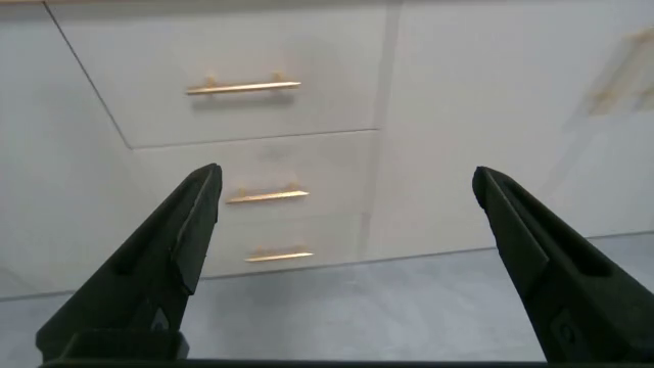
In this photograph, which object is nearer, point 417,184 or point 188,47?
point 188,47

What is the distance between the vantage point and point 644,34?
1.648ft

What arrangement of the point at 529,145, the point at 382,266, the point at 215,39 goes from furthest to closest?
1. the point at 382,266
2. the point at 529,145
3. the point at 215,39

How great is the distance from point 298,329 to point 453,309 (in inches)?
17.09

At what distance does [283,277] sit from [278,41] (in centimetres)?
72.0

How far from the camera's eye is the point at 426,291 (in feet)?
3.145

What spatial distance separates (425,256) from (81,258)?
907 mm

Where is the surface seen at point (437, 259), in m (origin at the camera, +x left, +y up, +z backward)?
(-0.347, -0.230, -1.016)

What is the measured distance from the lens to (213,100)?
49.8 centimetres

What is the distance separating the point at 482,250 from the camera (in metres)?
1.011

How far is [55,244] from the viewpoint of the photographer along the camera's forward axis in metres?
0.719

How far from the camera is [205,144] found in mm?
554

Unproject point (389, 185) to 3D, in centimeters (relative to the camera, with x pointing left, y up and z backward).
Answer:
(-14.0, -0.4, -71.1)

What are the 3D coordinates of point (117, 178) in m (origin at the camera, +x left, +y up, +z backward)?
(0.364, 0.009, -0.584)

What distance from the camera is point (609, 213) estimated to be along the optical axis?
94.8cm

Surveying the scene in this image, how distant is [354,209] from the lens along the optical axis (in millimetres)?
755

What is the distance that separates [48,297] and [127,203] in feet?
2.010

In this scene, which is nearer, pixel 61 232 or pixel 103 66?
pixel 103 66

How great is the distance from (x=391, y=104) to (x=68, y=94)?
0.474 meters

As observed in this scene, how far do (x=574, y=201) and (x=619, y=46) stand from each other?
497 millimetres

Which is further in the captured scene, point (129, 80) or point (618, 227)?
point (618, 227)

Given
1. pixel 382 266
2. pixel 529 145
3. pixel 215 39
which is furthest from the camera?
pixel 382 266

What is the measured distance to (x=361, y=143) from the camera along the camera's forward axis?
0.607 meters
